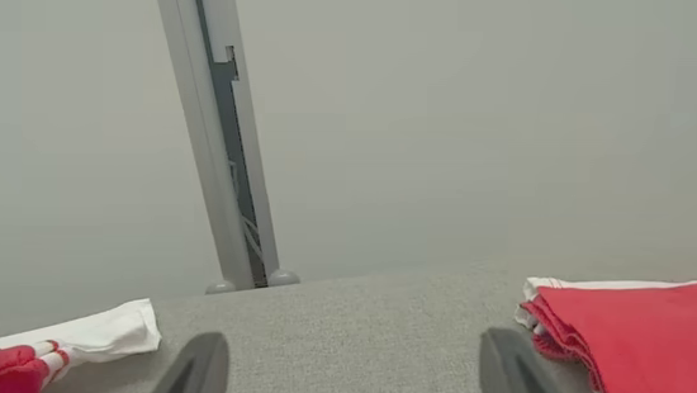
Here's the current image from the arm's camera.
<question>I'd like the distance from the camera to the grey post at <194, 43>. [inches]</question>
<answer>The grey post at <194, 43> sits about 25.7 inches away.</answer>
<question>Is the surface at <112, 45> more than 11 inches from where the picture was taken?</question>
<answer>yep</answer>
<question>distance the surface at <112, 45> and the grey post at <194, 43>
[inches]</question>
<answer>My estimate is 3.2 inches.</answer>
<question>quick q: the surface at <280, 330> under 30 inches from the cam?</question>
<answer>yep</answer>
<question>Tell me how far it is between the surface at <280, 330> and the surface at <1, 293>. [inches]</question>
<answer>It's about 19.0 inches.</answer>
<question>Could you estimate how far the surface at <619, 176> is from the camera in inches?</question>
<answer>28.7 inches from the camera.</answer>
